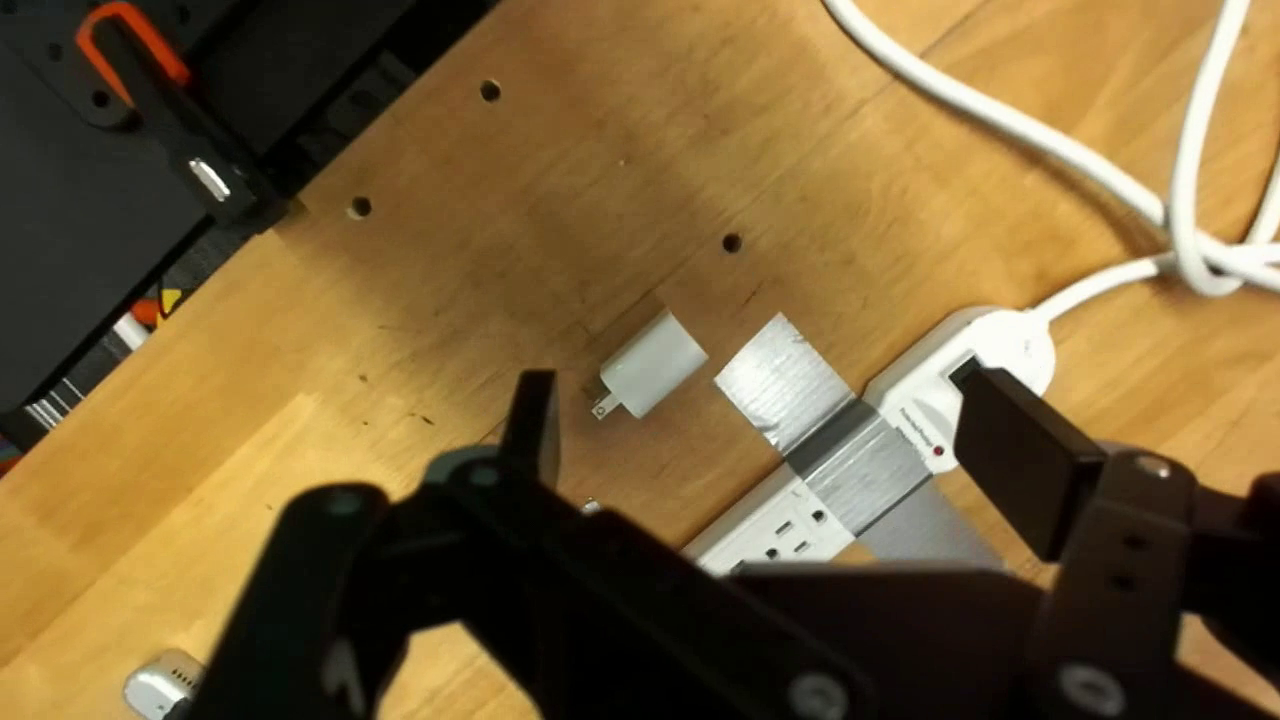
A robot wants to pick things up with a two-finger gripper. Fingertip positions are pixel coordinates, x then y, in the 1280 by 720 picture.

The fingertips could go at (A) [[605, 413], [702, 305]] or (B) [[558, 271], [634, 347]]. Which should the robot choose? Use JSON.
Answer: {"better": "A", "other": "finger_hits_object"}

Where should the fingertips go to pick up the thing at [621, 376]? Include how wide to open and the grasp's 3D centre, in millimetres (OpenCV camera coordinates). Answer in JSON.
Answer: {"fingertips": [[616, 320], [687, 396]], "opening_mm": 51, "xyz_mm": [4, -2, 353]}

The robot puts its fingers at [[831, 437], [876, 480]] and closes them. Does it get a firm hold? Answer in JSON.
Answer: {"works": false, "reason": "too_narrow"}

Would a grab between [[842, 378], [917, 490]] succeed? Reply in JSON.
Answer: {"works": true}

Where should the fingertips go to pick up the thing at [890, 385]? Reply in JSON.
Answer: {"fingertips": [[862, 350], [952, 471]]}

